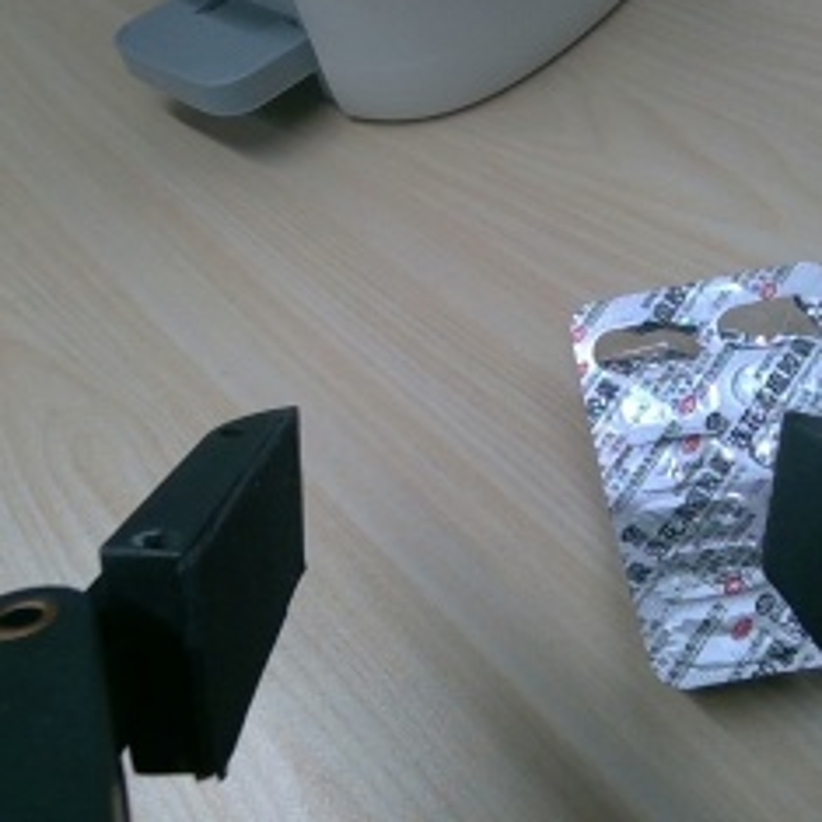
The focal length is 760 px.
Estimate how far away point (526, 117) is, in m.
0.24
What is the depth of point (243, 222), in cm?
23.4
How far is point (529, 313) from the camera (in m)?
0.20
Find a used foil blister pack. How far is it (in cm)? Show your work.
Position in the image: (715, 355)
Edges: (701, 282), (786, 668)
Span in the image = √((786 - 701)² + (668 - 282)²) = 395 px
Physical span ≈ 8.1 cm
Depth = focal length × physical span / span in the image = 760 × 8.1 / 395 = 15.6 cm
